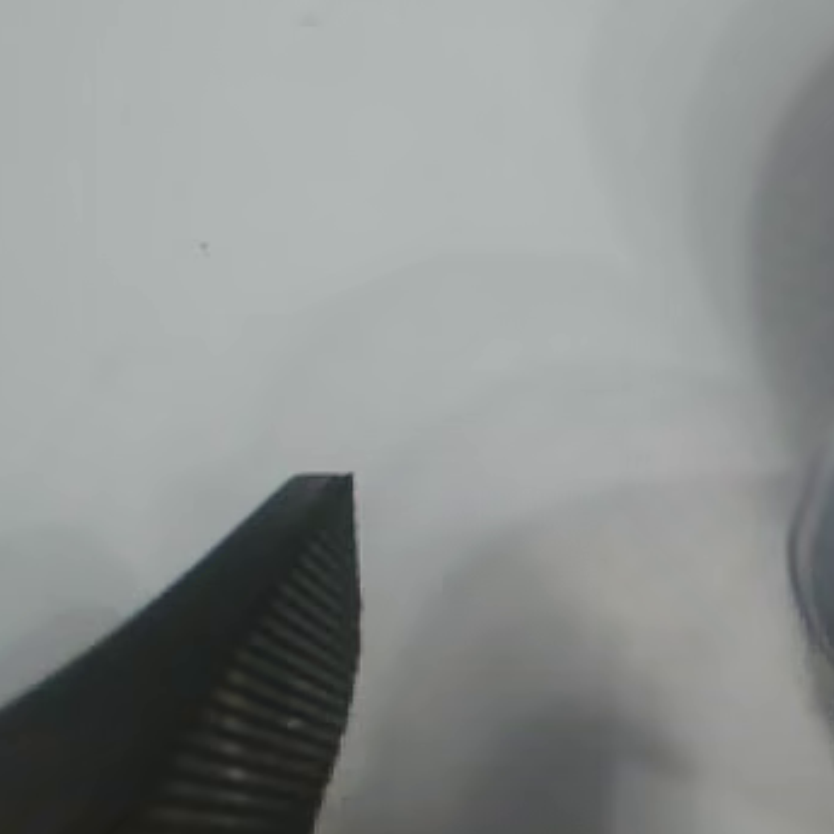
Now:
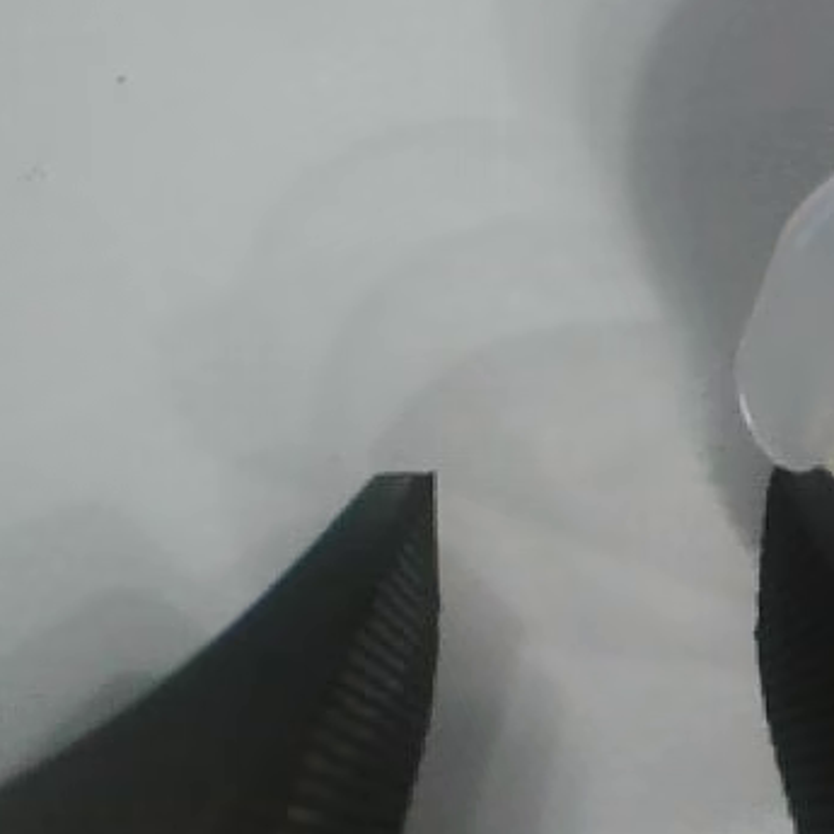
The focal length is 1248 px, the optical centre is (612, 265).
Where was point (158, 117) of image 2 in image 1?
[233, 263]
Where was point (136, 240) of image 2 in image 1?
[215, 404]
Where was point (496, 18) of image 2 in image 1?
[583, 129]
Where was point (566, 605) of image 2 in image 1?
[713, 820]
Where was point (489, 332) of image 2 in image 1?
[601, 489]
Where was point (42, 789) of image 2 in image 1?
on the gripper
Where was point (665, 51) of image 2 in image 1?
[766, 155]
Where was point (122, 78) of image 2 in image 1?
[194, 222]
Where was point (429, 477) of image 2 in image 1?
on the gripper
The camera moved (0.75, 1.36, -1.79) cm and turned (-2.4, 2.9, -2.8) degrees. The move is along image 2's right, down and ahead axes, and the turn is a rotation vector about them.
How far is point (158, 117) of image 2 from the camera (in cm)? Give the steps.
Match in image 1: (233, 263)
Lens distortion: small
Corrected for the turn = (233, 263) rotated by (2.4, -2.9, 2.8) degrees = (164, 190)
Parallax in y = 190 − 117 = 73 px
Pixels from centre = 190 − 265 = -75 px
Depth = (focal length × move down − pixels from centre × move ahead) ÷ parallax = (1248 × 1.36 − (-75) × (-1.79)) ÷ 73 = (1697.28 − 134.25) ÷ 73 = 1563.03 ÷ 73 = 21.4 cm
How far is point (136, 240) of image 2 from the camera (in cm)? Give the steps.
Match in image 1: (215, 404)
Lens distortion: small
Corrected for the turn = (215, 404) rotated by (2.4, -2.9, 2.8) degrees = (141, 332)
Parallax in y = 332 − 240 = 92 px
Pixels from centre = 332 − 265 = 67 px
Depth = (focal length × move down − pixels from centre × move ahead) ÷ parallax = (1248 × 1.36 − 67 × (-1.79)) ÷ 92 = (1697.28 − (-119.93)) ÷ 92 = 1817.21 ÷ 92 = 19.8 cm
